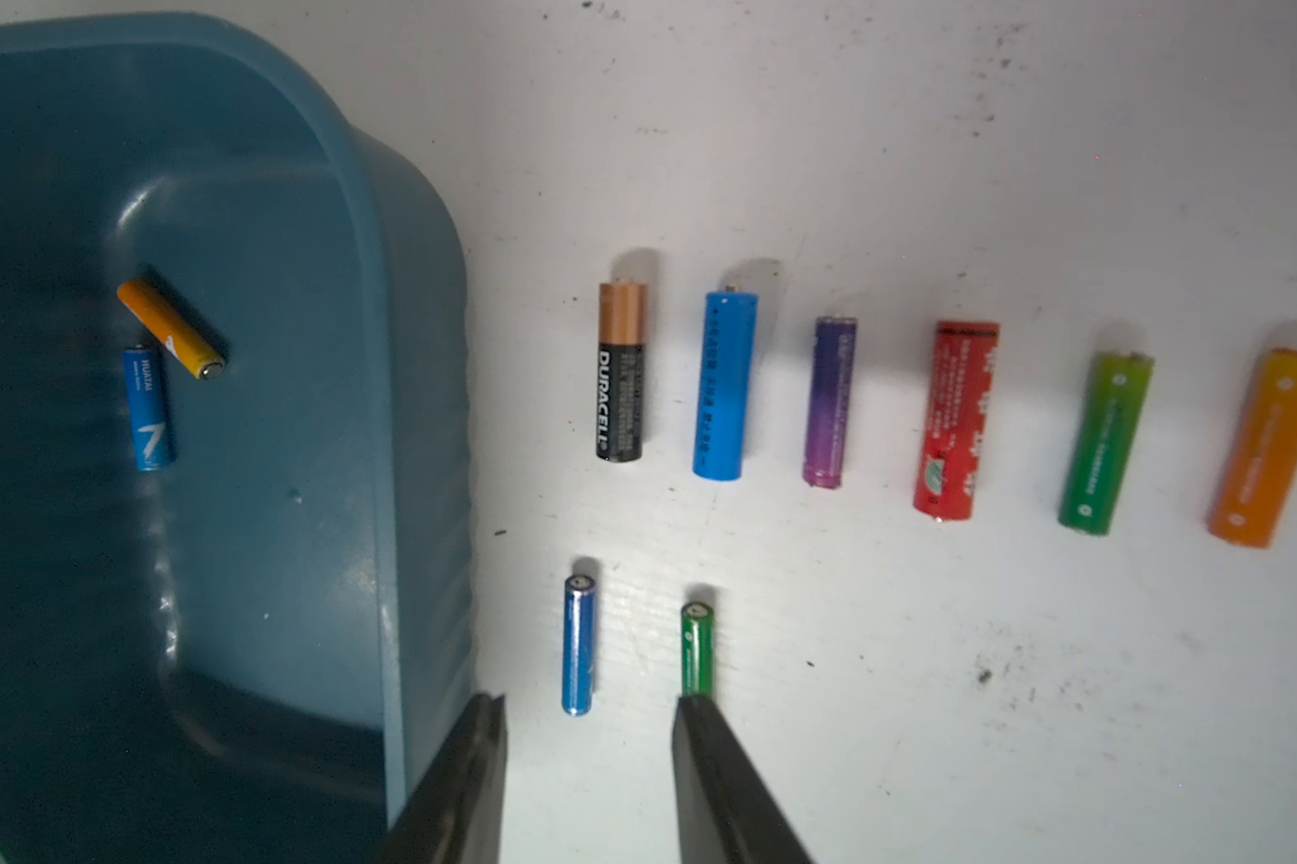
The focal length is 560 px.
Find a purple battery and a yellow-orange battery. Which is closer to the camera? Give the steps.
Purple battery: at (836, 330), depth ≈ 14.5 cm
Yellow-orange battery: at (152, 309), depth ≈ 19.4 cm
Comparison: 14.5 < 19.4
Closer to the camera: purple battery
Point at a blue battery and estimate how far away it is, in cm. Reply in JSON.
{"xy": [732, 309], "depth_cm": 14.7}
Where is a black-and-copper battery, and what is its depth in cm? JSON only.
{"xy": [621, 323], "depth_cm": 15.4}
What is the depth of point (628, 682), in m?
0.187
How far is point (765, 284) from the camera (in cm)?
15.5
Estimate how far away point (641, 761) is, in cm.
19.1
